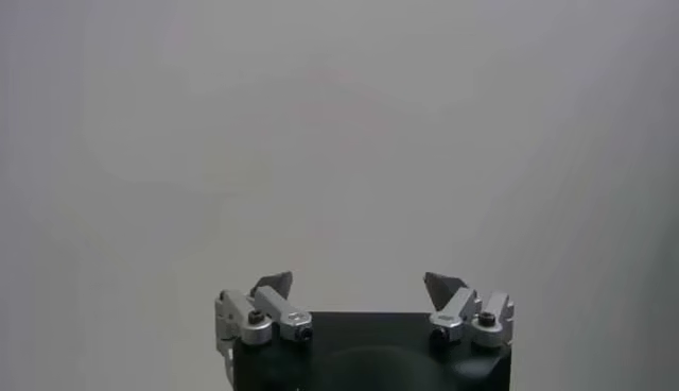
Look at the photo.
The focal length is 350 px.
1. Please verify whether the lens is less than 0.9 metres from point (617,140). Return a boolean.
True
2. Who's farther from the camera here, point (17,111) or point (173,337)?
point (17,111)
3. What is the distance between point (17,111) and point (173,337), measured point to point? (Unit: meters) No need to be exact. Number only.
0.53
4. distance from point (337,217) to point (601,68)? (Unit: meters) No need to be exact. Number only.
0.50
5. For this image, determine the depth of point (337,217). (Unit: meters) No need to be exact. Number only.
0.58
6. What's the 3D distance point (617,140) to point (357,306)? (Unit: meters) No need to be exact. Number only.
0.49
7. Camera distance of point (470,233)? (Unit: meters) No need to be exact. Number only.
0.56
